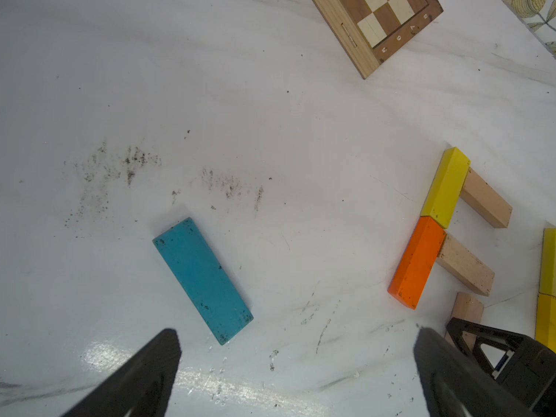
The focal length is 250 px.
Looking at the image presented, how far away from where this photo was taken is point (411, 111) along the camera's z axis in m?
0.276

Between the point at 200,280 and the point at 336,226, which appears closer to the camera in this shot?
the point at 200,280

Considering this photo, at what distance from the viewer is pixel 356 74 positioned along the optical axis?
25.8 cm

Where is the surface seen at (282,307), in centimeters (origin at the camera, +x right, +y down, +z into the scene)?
(0.5, 8.1, 22.0)

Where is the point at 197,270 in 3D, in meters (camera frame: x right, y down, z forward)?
(-0.058, 0.043, 0.190)

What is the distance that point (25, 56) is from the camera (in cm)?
18.4

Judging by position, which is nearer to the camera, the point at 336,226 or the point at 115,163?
the point at 115,163

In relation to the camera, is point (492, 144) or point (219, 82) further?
point (492, 144)

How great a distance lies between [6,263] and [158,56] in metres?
0.169

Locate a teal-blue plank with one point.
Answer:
(202,281)

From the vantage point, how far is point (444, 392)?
77 mm

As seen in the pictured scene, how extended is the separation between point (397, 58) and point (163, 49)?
0.245 m

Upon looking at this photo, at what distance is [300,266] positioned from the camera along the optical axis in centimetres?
22.7

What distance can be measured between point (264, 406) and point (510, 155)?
0.421m

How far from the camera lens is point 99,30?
0.197 meters

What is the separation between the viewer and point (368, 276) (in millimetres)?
245

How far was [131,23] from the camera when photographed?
203 millimetres

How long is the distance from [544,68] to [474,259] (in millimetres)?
350
